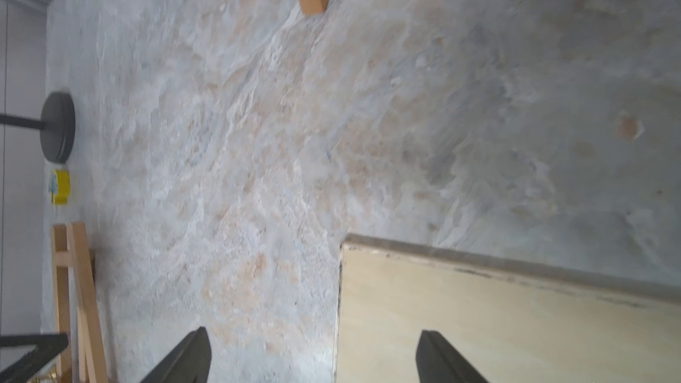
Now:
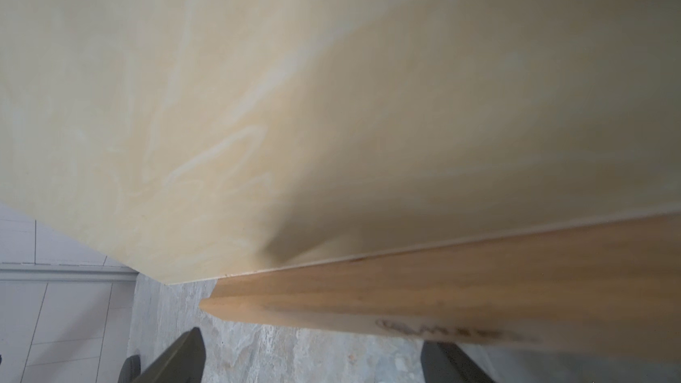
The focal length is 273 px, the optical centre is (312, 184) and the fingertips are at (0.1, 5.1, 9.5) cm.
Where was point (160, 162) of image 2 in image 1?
out of view
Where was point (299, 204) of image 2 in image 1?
out of view
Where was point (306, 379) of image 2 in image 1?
[315, 84]
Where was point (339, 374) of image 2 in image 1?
[354, 76]
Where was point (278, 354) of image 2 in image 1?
[284, 68]
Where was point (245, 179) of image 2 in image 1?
out of view
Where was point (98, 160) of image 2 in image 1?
out of view
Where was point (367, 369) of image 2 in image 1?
[384, 69]
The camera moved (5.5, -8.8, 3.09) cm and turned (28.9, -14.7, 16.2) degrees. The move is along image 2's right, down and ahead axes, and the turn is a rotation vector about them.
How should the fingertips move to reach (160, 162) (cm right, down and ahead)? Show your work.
In image 1: out of view, so can't triangulate
Depth ≈ 8.1 cm
Right of the camera = (x − centre x) × depth / focal length = (160 − 312) × 8.1 / 273 = -4.5 cm
Down from the camera = (y − centre y) × depth / focal length = (162 − 184) × 8.1 / 273 = -0.7 cm
Offset = (right, down, depth) − fingertips = (-4.5, -0.7, 8.1) − (0.1, 5.1, 9.5) = (-4.6, -5.8, -1.4) cm
Between the fingers? no
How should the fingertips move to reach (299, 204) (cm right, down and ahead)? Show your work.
In image 1: out of view, so can't triangulate
Depth ≈ 8.0 cm
Right of the camera = (x − centre x) × depth / focal length = (299 − 312) × 8.0 / 273 = -0.4 cm
Down from the camera = (y − centre y) × depth / focal length = (204 − 184) × 8.0 / 273 = 0.6 cm
Offset = (right, down, depth) − fingertips = (-0.4, 0.6, 8.0) − (0.1, 5.1, 9.5) = (-0.5, -4.5, -1.5) cm
Between the fingers? no
